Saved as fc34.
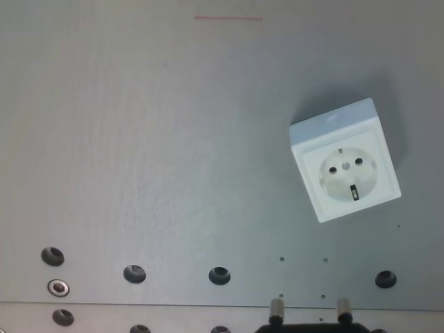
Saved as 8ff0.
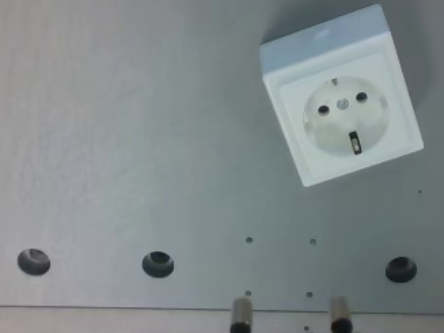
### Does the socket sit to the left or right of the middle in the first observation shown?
Right.

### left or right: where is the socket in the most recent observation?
Right.

